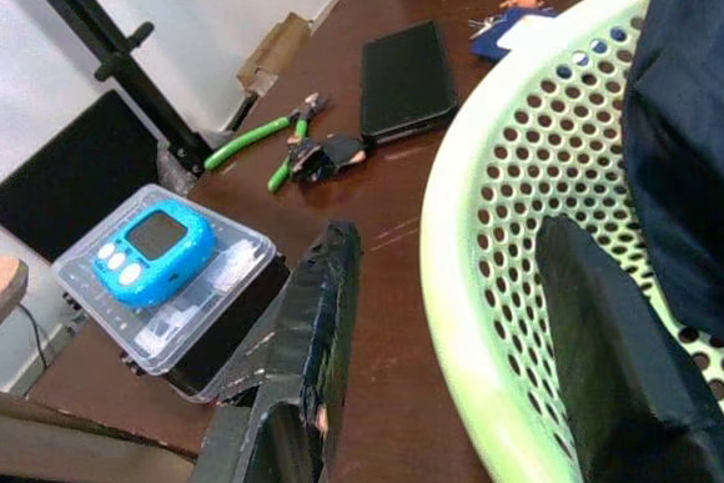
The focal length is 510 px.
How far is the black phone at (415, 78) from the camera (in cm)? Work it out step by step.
Physical size ≈ 7.8 cm
Opposite edges: (361, 96), (450, 67)
Size in the image = √((450 - 361)² + (96 - 67)²) = 94 px
Distance = focal length · physical size / size in the image = 510 · 7.8 / 94 = 42.3 cm
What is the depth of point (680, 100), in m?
0.200
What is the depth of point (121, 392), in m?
0.294
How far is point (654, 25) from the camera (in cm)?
22.2
